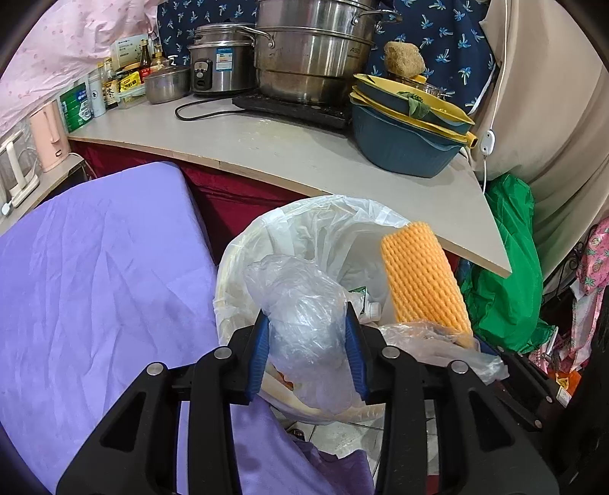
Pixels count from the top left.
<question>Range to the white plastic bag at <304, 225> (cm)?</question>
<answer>Approximately 29.9 cm.</answer>
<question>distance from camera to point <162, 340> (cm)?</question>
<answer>Approximately 18.1 cm.</answer>
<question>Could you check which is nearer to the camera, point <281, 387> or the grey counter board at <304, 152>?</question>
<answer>Point <281, 387>.</answer>
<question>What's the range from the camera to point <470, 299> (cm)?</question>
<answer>Approximately 42.1 cm.</answer>
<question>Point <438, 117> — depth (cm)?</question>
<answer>Approximately 25.7 cm.</answer>
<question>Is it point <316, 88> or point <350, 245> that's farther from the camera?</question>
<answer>Point <316, 88>.</answer>
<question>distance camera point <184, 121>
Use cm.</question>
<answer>Approximately 44.6 cm.</answer>
